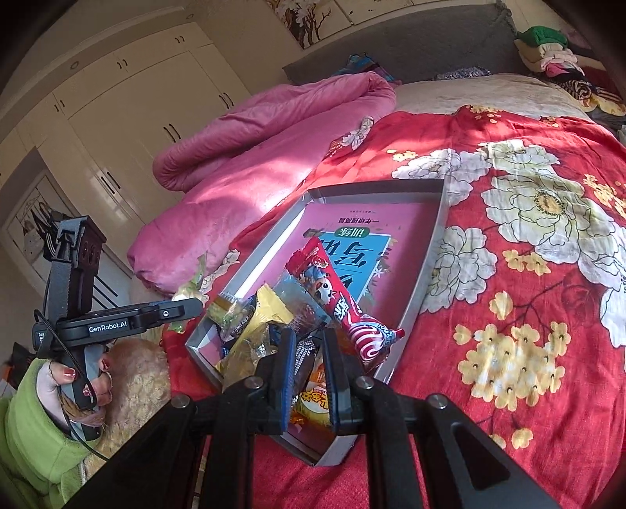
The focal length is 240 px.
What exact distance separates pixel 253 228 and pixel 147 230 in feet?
0.776

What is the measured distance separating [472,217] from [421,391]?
192mm

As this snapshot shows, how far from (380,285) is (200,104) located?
279.5 centimetres

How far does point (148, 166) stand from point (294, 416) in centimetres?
242.4

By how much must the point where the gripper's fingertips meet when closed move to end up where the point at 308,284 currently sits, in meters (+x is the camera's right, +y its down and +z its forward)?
(-0.002, -0.029, 0.052)

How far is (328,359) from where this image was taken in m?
0.094

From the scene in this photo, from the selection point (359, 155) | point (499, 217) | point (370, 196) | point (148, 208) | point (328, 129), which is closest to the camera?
point (499, 217)

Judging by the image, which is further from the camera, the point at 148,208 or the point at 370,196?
the point at 148,208

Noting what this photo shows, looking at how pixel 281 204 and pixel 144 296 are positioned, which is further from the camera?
pixel 144 296

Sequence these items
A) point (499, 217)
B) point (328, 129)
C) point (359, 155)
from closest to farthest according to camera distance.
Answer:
point (499, 217), point (359, 155), point (328, 129)

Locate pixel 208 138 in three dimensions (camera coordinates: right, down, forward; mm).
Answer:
(-349, -463, 672)

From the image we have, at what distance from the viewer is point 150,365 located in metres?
0.279

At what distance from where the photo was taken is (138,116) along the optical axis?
147.7 centimetres

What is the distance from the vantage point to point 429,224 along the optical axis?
0.780 ft

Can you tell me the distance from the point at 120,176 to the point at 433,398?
8.048ft

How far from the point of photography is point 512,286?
0.141 metres

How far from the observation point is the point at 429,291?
0.195 meters

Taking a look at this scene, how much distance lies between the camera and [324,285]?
171 mm

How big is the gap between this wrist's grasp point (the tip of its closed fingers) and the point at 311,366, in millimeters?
53

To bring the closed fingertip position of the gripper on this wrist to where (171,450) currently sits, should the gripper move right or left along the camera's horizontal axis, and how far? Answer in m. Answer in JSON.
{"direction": "left", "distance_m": 0.038}

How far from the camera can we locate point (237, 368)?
0.165 m

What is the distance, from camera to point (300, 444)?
0.147 metres

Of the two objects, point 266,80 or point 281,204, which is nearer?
point 281,204

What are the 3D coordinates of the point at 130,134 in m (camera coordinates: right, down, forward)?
(-1.681, -1.303, 1.477)

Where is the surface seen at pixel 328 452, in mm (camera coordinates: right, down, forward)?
(11, 110, 118)

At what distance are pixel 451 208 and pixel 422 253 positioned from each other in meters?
0.085

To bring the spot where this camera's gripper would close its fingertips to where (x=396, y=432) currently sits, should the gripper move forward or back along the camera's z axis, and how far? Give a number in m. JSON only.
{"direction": "back", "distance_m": 0.076}
